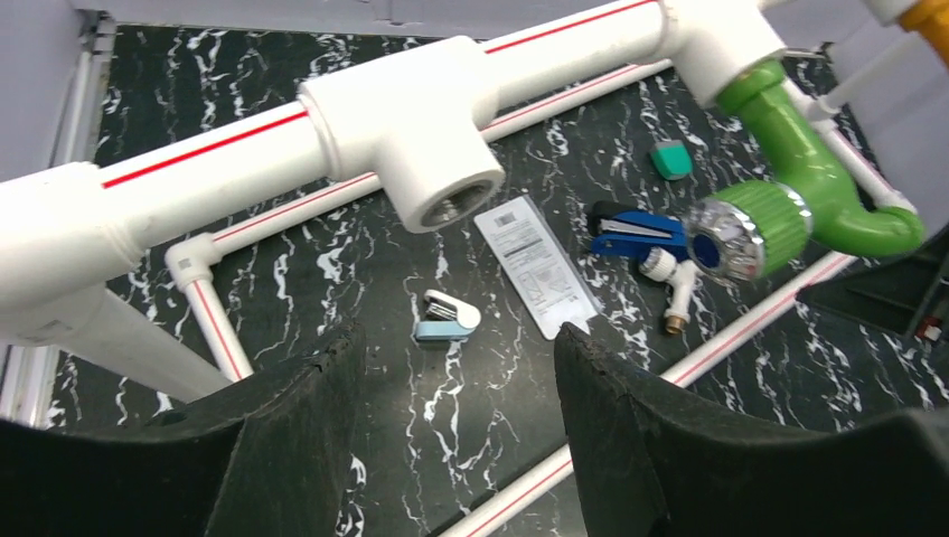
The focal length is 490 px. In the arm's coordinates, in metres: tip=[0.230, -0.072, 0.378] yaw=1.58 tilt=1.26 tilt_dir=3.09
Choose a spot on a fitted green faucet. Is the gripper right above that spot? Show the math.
Fitted green faucet: pixel (752, 224)
Spot straight below the gripper: (395, 423)
Gap right in the picture ≈ 0.108 m
Gap up in the picture ≈ 0.043 m
Picture right, in the arm's axes = (cos(yaw), sin(yaw)) = (cos(1.58), sin(1.58)) = (-0.009, 1.000)
Picture up, in the arm's axes = (-sin(yaw), cos(yaw)) = (-1.000, -0.009)
Move = gap right × picture right + gap up × picture up = 0.108 × (-0.009, 1.000) + 0.043 × (-1.000, -0.009) = (-0.044, 0.108) m
Goal = tip + move = (0.230, -0.072) + (-0.044, 0.108) = (0.186, 0.036) m
Distance to move = √((-0.044)² + 0.108²) = 0.117 m
Lined up (within 0.02 m)? 0.117 ≥ 0.02, so no
